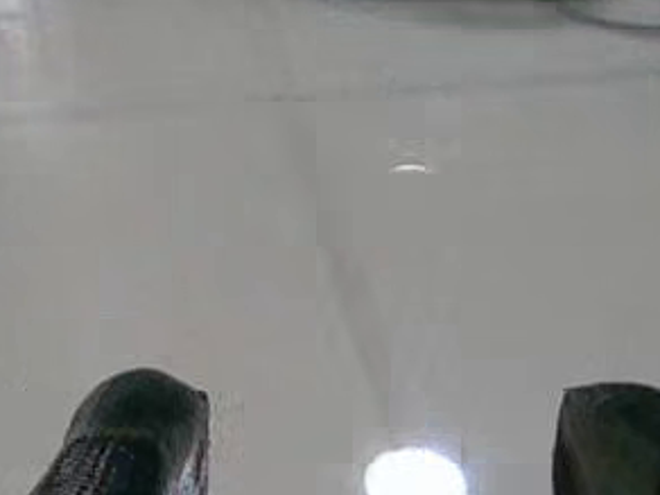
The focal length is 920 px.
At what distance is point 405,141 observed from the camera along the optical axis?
928mm

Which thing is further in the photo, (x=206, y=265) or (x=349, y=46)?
(x=349, y=46)

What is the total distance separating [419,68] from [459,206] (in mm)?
207

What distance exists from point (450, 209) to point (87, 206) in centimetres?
33.5

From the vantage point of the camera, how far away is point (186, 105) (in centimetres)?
93.6

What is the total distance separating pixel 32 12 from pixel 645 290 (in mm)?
702

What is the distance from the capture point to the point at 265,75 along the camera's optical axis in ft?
3.219

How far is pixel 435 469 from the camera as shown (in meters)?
0.688

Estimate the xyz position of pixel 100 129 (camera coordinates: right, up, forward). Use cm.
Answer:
(-22.2, 11.2, 90.2)

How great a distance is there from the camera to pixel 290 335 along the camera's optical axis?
0.764m

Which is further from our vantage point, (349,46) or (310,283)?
(349,46)

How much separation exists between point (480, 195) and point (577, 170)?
10.8cm

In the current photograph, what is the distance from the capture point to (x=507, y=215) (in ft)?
2.860

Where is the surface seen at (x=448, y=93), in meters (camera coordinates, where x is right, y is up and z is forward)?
(0.124, 0.159, 0.987)

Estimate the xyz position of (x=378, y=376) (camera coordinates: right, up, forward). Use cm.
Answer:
(4.0, -10.6, 74.4)

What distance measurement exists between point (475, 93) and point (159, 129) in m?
0.333

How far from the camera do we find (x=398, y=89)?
0.986m

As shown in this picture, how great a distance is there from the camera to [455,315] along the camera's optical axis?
0.791 meters

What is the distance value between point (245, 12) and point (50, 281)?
424mm

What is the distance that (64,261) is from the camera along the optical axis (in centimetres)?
79.7
